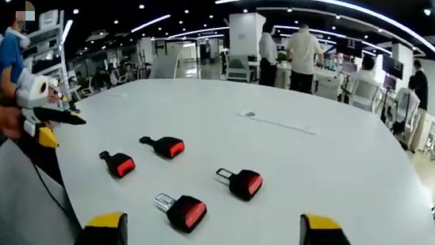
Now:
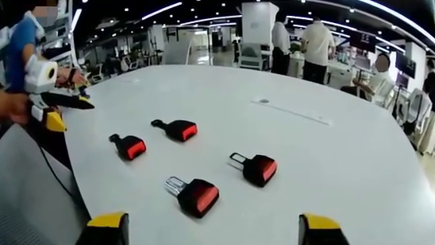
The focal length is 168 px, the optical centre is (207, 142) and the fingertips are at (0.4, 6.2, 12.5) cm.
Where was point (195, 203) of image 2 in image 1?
[183, 219]
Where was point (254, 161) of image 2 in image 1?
[240, 175]
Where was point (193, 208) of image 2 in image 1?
[182, 224]
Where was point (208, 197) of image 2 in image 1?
[196, 213]
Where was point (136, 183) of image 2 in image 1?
[127, 200]
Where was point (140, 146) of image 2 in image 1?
[129, 164]
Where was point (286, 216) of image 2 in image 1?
[274, 227]
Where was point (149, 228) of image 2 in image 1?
[140, 243]
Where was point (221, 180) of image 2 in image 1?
[207, 196]
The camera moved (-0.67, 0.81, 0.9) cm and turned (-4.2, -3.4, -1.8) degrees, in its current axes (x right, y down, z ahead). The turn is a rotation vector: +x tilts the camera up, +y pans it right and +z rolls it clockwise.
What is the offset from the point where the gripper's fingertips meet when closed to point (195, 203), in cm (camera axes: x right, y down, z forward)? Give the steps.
Same point in image 1: (183, 219)
Lens distortion: small
Without the rotation = (183, 219) rotated by (4.2, 3.4, 1.8) degrees = (192, 203)
Shift in x = 192 - 195 = -3 px, too small to triangulate
Depth ~ 21.6 cm
Right of the camera ~ -1.7 cm
Down from the camera ~ 8.3 cm
From the fingertips = (right, down, depth) - fingertips = (-1.7, 8.3, 21.6) - (0.4, 6.2, 12.5) = (-2.1, 2.1, 9.1) cm
Between the fingers? no
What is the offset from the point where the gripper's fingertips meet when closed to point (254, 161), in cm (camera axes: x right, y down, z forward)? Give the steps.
Same point in image 1: (240, 175)
Lens distortion: small
Without the rotation = (240, 175) rotated by (4.2, 3.4, 1.8) degrees = (249, 164)
Shift in x = 249 - 254 = -5 px, too small to triangulate
Depth ~ 27.9 cm
Right of the camera ~ 8.1 cm
Down from the camera ~ 3.2 cm
From the fingertips = (right, down, depth) - fingertips = (8.1, 3.2, 27.9) - (0.4, 6.2, 12.5) = (7.7, -3.0, 15.4) cm
Between the fingers? no
